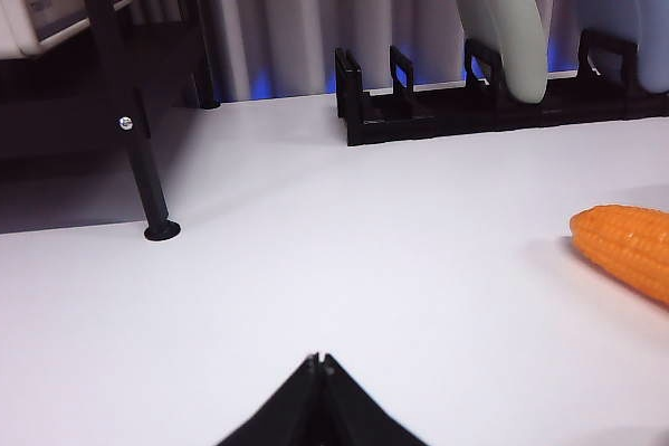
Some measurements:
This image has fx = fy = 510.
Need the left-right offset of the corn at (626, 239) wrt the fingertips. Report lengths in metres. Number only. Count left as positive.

-0.180

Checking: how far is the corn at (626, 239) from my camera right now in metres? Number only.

0.299

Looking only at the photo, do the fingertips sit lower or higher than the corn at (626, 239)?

lower

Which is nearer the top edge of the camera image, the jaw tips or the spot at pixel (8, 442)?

the jaw tips

